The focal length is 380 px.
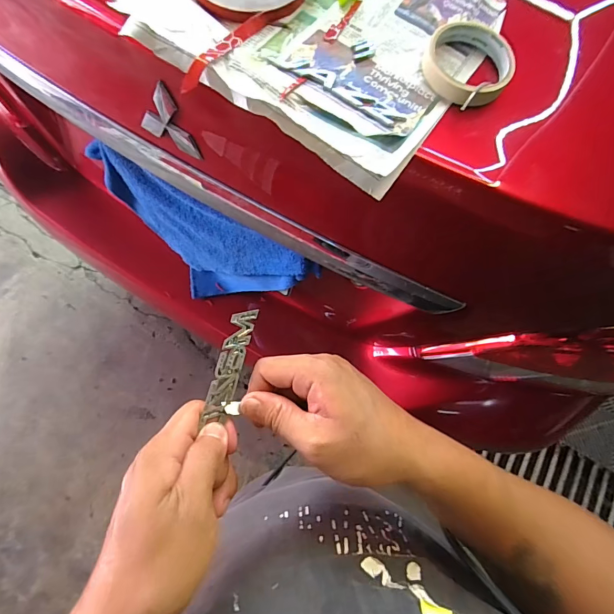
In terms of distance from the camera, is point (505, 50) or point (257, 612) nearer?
point (257, 612)

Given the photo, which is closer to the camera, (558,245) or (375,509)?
(375,509)

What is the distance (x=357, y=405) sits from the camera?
0.835ft

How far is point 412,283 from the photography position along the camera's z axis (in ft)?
1.588

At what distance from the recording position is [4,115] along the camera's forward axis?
2.699 feet

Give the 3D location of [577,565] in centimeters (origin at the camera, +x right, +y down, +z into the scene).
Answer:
(18.2, 17.4, 25.8)

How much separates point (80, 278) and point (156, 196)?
102.0 cm

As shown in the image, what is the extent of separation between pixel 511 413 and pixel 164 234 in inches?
40.28

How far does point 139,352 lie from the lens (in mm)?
1389

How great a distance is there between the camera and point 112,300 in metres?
1.467

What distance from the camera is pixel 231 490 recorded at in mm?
278

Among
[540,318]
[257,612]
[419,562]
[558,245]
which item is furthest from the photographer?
[540,318]

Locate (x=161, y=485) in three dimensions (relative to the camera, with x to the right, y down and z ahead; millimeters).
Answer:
(-84, 104, 224)

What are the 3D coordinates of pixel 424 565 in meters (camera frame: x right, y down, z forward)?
(0.086, 0.188, 0.279)

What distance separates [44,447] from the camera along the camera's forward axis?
119.4cm

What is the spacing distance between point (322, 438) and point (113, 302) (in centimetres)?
142.8

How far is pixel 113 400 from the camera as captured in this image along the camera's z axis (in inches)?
50.83

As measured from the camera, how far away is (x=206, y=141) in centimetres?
48.2

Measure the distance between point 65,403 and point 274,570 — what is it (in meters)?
1.313

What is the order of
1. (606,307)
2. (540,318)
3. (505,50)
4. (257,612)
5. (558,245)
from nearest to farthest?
1. (257,612)
2. (505,50)
3. (606,307)
4. (558,245)
5. (540,318)

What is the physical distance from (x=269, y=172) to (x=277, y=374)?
346 mm

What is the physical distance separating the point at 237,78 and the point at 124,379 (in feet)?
4.142

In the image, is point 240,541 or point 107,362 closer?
point 240,541
